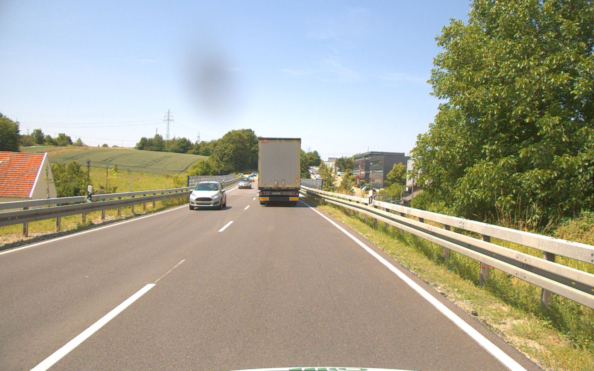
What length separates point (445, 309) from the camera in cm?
607

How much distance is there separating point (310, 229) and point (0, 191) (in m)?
61.9

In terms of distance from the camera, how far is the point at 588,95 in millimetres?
16710

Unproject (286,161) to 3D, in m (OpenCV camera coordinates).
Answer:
(-0.92, -1.16, 29.30)

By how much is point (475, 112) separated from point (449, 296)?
1380 cm

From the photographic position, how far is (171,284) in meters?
7.37

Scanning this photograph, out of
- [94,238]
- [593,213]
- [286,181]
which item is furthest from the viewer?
[286,181]

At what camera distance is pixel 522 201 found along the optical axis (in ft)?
58.7

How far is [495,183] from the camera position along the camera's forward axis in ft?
55.1

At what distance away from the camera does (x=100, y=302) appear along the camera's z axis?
20.5 feet

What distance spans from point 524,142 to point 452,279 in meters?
12.3

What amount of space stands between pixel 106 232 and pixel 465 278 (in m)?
10.9

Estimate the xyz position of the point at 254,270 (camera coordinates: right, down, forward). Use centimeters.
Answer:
(-82, 146, 868)

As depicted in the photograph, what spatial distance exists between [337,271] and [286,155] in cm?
2087

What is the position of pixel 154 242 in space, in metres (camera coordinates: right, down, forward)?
(-3.65, 1.43, 12.38)

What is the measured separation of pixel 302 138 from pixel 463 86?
11.6m

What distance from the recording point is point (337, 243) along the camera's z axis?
41.9ft

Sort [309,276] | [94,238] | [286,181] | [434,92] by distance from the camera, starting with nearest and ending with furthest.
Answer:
[309,276] < [94,238] < [434,92] < [286,181]

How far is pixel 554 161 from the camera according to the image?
615 inches

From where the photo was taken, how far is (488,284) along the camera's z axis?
25.1 ft

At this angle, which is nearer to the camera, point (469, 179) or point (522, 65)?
point (522, 65)

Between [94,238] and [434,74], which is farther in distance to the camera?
[434,74]

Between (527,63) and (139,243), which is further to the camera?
(527,63)
